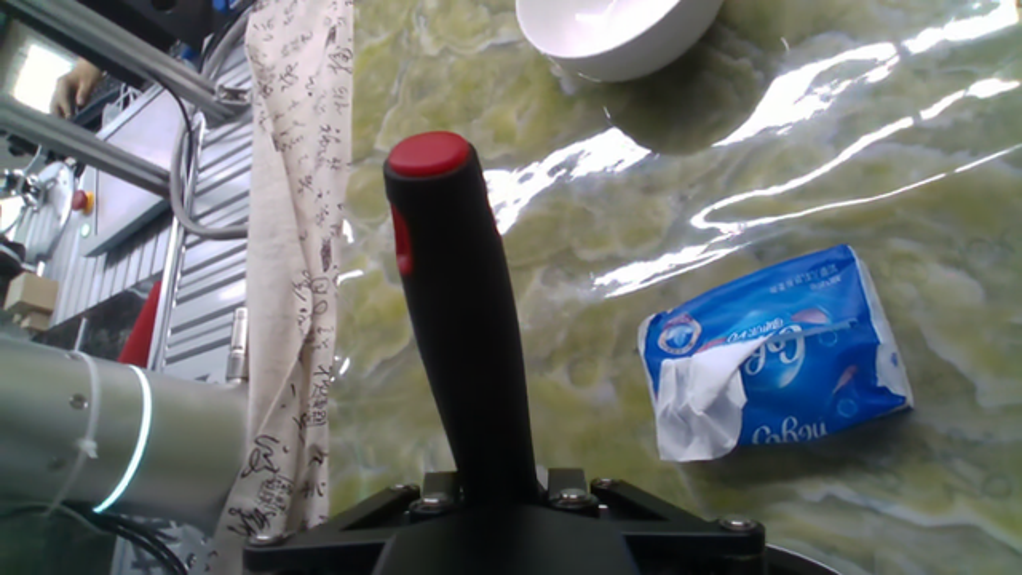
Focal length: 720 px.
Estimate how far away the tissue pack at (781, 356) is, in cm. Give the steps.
True size: about 14.1 cm
Edge pixels: (654, 399), (886, 321)
Size in pixels = sqrt((886 - 654)^2 + (399 - 321)^2) = 245 px
Distance from the camera = focal length * true size / size in pixels = 720 * 14.1 / 245 = 41.4 cm
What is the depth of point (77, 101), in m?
1.476
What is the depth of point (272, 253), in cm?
78.9
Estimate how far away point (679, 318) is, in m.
0.487
